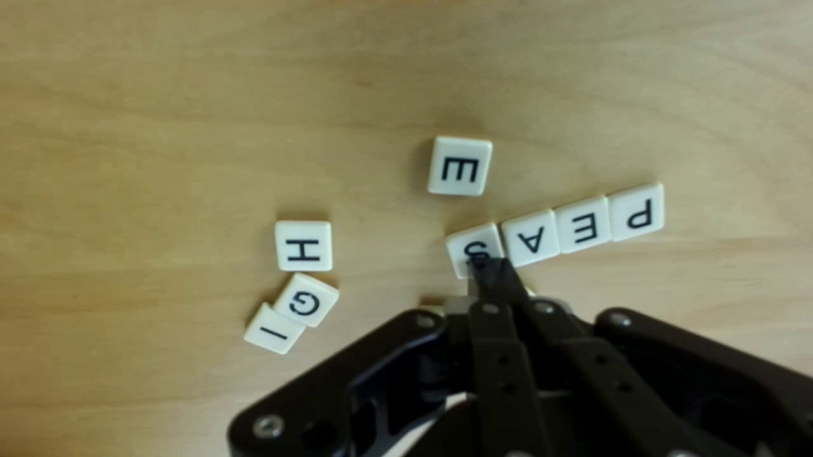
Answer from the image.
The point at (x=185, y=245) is 0.0 inches above the work surface.
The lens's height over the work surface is 5.6 inches.
